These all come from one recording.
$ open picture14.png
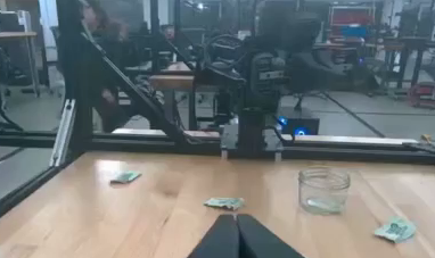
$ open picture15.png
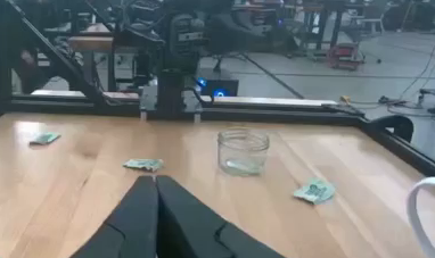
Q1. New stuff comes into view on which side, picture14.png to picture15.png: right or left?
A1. right

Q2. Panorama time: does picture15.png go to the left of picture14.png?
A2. no

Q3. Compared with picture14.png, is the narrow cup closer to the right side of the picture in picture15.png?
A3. no

